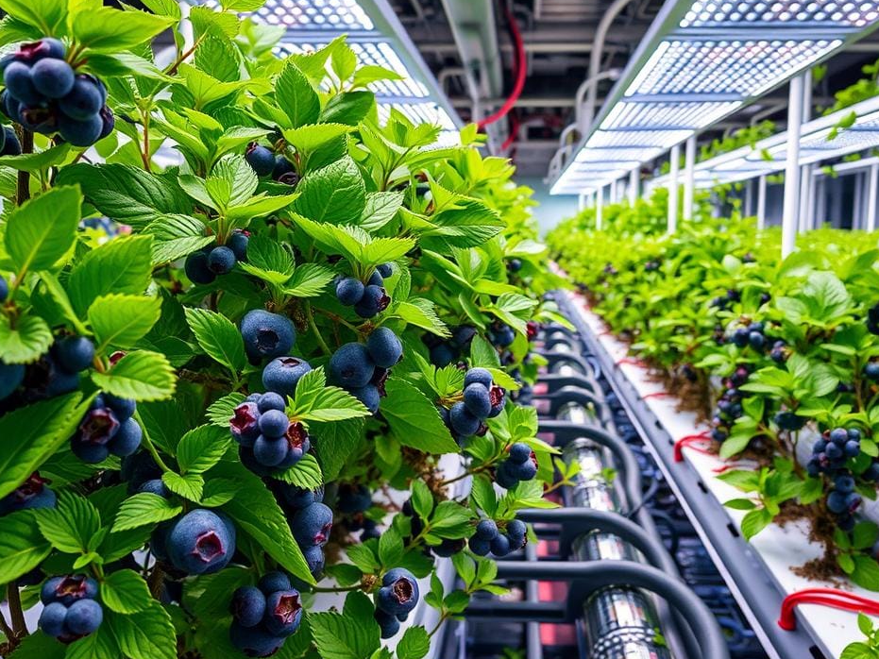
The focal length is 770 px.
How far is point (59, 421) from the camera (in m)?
0.26
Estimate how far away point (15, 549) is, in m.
0.27
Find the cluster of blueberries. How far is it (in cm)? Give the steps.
Position in the image: (54, 94)
Edge pixels: (3, 57), (107, 134)
Size in pixels = sqrt((107 - 3)^2 + (134 - 57)^2) = 129 px
Real size ≈ 4.5 cm
Distance = focal length * real size / size in pixels = 770 * 4.5 / 129 = 26.9 cm
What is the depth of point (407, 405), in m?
0.37
